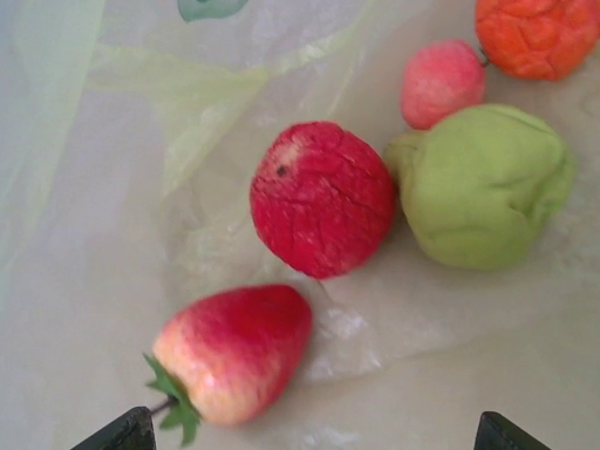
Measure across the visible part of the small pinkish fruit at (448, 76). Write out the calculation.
Physical size ≈ 4.0 cm
Edge pixels: (400, 101), (479, 61)
Size in pixels = √((479 − 400)² + (101 − 61)²) = 89 px
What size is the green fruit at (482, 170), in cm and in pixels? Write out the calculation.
Physical size ≈ 6.5 cm
Edge pixels: (458, 112), (520, 260)
Size in pixels = √((520 − 458)² + (260 − 112)²) = 160 px
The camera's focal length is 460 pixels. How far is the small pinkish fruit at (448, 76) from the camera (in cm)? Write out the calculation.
Depth = focal length × physical size ÷ size in pixels = 460 × 4.0 ÷ 89 = 20.7 cm
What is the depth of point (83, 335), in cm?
29.1
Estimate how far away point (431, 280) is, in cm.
22.1
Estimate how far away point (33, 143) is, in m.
0.387
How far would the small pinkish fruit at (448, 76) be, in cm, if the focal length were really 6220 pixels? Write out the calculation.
Depth = focal length × physical size ÷ size in pixels = 6220 × 4.0 ÷ 89 = 279.6 cm
